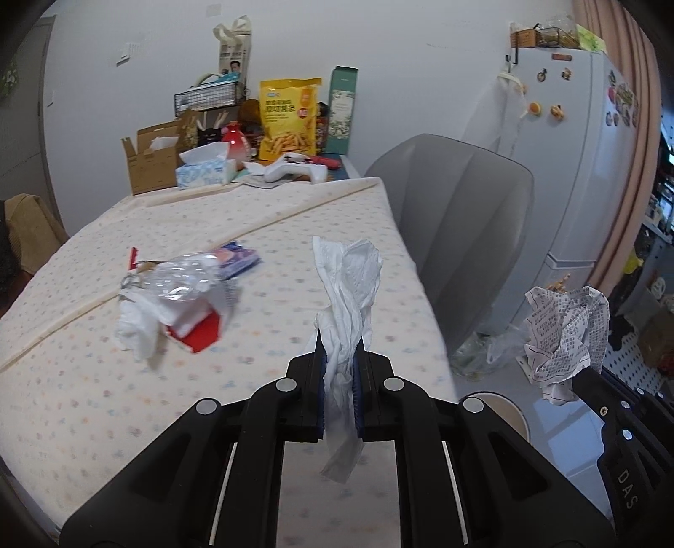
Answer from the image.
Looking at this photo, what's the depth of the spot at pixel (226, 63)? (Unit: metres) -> That's 0.670 metres.
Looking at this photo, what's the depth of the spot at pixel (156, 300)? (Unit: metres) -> That's 0.198 metres.
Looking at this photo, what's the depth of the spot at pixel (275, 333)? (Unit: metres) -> That's 0.236 metres.
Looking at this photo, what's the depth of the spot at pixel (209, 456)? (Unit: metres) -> That's 0.046 metres.
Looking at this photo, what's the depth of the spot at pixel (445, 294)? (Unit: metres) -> That's 0.593 metres.
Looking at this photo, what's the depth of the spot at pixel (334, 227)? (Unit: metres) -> That's 0.417 metres.
